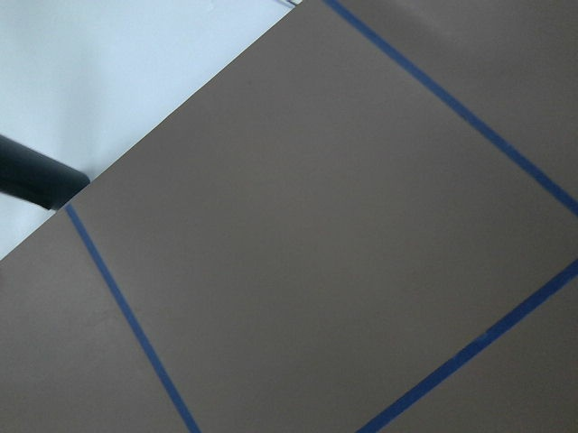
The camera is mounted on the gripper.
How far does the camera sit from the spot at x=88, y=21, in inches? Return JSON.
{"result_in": 29.0}
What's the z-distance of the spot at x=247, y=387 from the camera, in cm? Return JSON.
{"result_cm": 40.3}
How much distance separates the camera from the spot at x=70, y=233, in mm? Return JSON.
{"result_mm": 503}
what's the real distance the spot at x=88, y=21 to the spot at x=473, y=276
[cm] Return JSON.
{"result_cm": 74.7}
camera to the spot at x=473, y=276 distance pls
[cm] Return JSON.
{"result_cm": 37.3}
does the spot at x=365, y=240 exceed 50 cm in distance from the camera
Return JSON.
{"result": false}
